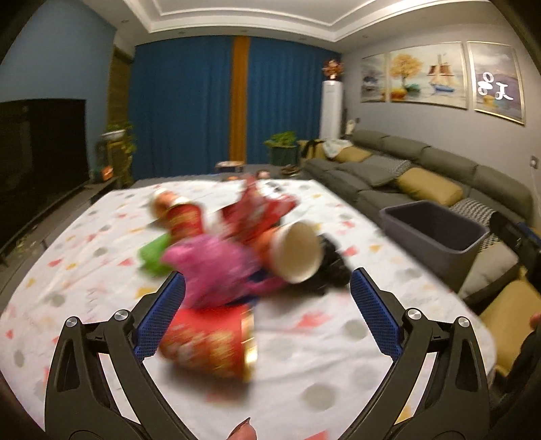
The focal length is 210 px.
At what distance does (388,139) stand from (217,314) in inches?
104.71

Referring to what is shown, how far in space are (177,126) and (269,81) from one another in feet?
5.37

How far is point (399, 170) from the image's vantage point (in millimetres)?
1695

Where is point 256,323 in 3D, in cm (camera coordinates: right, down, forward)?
(-1.4, 12.0, 20.7)

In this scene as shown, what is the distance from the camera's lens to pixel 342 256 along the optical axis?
272 mm

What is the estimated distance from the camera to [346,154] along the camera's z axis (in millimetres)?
2438

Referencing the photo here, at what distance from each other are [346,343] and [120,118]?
3469 millimetres

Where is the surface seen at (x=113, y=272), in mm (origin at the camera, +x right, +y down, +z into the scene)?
(-243, 89, 248)

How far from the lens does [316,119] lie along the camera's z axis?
3.26 meters

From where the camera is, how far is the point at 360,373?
5.64 inches

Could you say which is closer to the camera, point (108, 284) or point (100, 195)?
point (108, 284)

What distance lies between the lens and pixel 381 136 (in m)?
2.22

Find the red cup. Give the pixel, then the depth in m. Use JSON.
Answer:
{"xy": [210, 342], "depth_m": 0.130}

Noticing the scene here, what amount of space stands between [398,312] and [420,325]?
0.01 meters

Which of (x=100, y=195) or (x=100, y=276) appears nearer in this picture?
(x=100, y=276)

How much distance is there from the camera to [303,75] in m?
2.88

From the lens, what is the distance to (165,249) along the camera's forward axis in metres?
0.27
